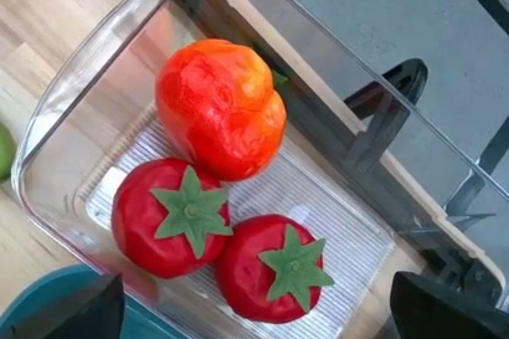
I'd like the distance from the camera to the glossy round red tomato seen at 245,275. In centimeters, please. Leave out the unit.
22.2
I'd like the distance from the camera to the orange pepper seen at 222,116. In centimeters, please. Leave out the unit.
21.0
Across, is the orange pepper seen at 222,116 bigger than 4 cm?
yes
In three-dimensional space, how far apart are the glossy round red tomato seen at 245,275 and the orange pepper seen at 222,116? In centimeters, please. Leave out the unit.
8.5
